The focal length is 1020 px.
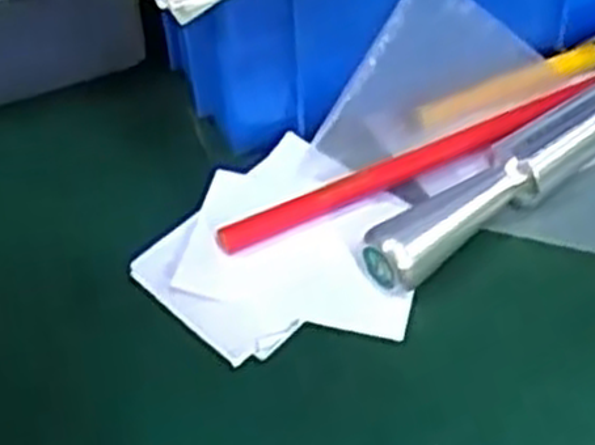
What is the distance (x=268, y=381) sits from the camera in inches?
12.05

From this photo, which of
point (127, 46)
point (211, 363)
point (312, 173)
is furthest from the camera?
point (127, 46)

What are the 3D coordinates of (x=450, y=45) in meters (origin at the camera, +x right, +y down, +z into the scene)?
(0.053, -0.062, 0.354)

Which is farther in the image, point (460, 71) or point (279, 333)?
point (460, 71)

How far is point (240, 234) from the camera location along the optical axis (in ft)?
1.08

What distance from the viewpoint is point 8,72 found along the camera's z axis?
38.5 centimetres

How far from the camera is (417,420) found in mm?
289

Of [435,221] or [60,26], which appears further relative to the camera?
[60,26]

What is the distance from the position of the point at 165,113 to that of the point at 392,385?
145 millimetres

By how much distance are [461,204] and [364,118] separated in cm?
5.4

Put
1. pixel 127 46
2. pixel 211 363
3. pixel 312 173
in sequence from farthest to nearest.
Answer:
pixel 127 46 → pixel 312 173 → pixel 211 363

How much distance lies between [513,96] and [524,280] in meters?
0.08

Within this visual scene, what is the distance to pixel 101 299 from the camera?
1.091ft

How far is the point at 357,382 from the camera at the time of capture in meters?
0.30

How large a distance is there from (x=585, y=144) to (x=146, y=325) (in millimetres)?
159

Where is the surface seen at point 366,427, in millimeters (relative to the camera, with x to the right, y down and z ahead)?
(19, 58, 290)

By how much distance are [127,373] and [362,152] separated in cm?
10.9

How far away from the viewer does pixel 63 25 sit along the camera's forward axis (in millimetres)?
370

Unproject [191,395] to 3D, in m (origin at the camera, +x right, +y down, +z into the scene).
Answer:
(-0.031, 0.051, 0.304)

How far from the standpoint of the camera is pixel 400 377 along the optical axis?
11.81 inches

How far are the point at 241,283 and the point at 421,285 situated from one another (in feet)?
0.18

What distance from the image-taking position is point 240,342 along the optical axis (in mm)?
309
